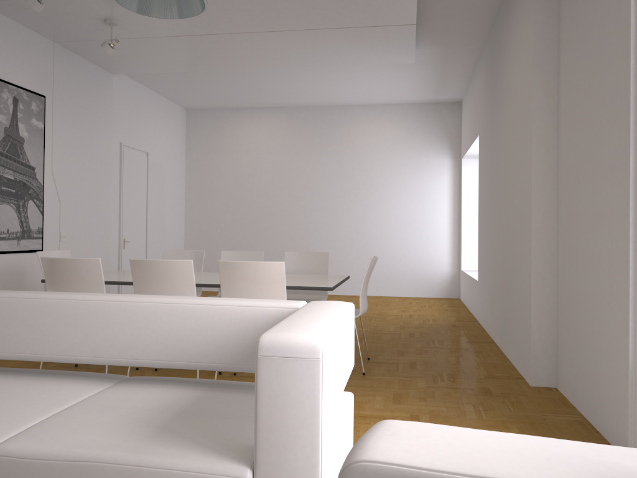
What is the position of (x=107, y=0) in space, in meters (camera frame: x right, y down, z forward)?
(-2.01, -2.17, 5.26)

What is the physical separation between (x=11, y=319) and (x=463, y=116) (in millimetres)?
8492

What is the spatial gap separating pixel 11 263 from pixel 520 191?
16.7 ft

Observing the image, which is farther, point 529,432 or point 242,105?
point 242,105

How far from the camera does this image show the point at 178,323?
2.12 metres

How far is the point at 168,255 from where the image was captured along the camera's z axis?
6.04 meters

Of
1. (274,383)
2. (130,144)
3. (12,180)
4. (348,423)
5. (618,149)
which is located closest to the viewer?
(274,383)

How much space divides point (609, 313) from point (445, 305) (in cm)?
589

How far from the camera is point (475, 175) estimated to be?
9.56 m

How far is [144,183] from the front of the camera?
898 cm

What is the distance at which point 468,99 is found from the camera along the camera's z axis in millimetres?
8628

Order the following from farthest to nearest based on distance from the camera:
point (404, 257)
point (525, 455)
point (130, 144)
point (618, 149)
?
1. point (404, 257)
2. point (130, 144)
3. point (618, 149)
4. point (525, 455)

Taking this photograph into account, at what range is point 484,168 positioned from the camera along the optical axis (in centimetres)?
671

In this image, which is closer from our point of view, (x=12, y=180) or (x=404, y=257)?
(x=12, y=180)

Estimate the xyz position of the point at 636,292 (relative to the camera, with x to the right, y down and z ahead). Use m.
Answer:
(1.51, 0.31, 2.63)

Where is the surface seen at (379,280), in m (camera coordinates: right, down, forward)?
(1.11, 0.96, 10.03)

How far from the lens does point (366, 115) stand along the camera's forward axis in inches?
398

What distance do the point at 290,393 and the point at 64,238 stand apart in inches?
239

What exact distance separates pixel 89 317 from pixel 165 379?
39 cm

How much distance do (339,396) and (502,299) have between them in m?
4.03

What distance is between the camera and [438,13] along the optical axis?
19.4 ft

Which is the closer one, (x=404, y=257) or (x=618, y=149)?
(x=618, y=149)

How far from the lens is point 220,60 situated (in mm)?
7066
